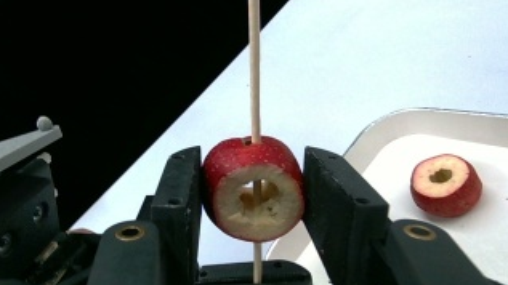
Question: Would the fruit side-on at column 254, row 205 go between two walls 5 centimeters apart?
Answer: Yes

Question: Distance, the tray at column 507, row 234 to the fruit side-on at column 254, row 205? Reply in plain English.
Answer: Looks like 14.2 centimeters.

